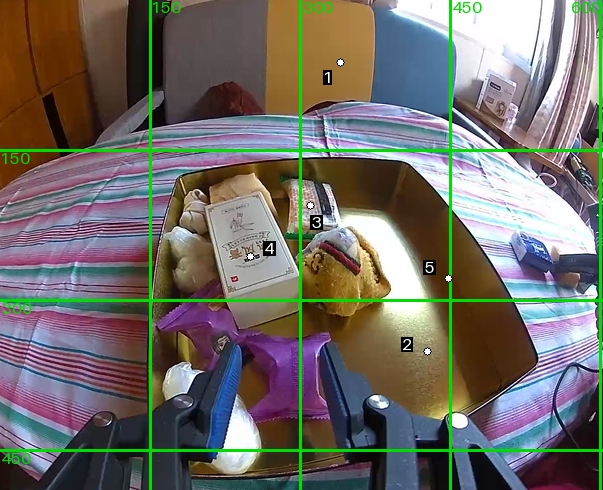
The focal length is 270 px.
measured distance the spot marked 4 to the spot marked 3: 9.2 cm
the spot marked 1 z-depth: 80.8 cm
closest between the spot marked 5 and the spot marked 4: the spot marked 4
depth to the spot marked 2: 20.2 cm
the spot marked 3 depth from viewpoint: 25.5 cm
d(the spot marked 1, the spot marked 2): 95.7 cm
